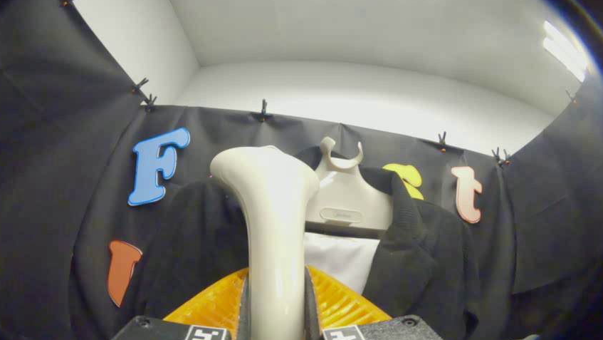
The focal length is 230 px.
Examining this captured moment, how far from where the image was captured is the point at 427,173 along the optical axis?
812 millimetres

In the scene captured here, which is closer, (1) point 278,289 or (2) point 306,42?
(1) point 278,289

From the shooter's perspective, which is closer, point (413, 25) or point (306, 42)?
point (413, 25)

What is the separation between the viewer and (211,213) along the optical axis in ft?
0.697

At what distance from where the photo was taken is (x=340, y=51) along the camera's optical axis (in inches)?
72.18

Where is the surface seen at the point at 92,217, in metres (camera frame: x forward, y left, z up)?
(0.523, 0.714, -0.184)

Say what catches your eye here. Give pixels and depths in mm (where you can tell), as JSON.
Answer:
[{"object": "black jacket", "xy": [424, 256], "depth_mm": 189}, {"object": "pale plastic hanger", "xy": [344, 196]}, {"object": "cream-white garment steamer", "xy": [275, 250], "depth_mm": 116}, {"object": "white shirt", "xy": [343, 261], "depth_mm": 196}]

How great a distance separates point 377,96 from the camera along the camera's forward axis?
160.8 cm

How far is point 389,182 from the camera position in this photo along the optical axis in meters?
0.272

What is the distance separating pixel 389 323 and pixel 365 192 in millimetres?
208

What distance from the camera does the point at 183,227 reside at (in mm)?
198

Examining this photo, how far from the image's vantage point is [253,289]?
102 mm

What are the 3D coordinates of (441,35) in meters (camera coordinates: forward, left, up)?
(1.356, -1.274, 1.344)

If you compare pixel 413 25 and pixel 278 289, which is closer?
pixel 278 289

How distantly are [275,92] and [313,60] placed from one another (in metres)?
0.670

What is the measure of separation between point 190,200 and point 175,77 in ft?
6.859

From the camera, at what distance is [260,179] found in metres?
0.145

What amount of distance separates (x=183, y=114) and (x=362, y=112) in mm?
1123
